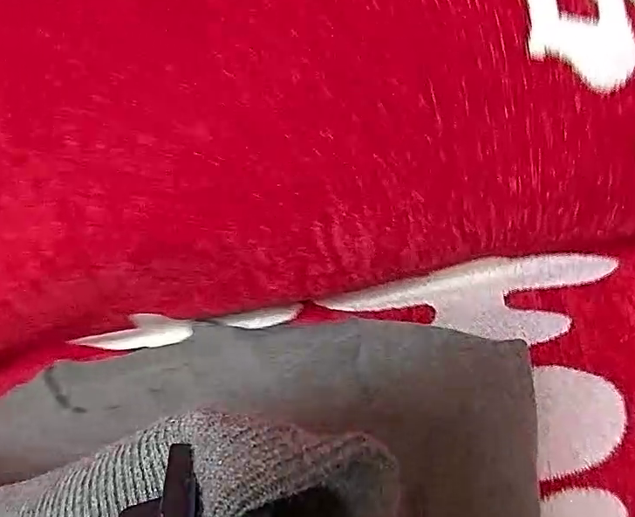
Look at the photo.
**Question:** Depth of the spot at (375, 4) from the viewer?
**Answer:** about 20.5 centimetres

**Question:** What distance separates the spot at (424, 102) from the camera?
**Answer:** about 21.4 centimetres

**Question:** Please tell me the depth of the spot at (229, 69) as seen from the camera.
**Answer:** about 22.5 centimetres

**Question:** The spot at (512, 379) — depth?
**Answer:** about 22.3 centimetres

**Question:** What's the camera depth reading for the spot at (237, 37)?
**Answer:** about 22.1 centimetres

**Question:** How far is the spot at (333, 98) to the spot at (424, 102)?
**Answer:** about 3.8 centimetres

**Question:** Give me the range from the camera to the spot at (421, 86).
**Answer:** about 21.2 centimetres

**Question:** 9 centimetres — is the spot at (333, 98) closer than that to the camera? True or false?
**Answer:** false

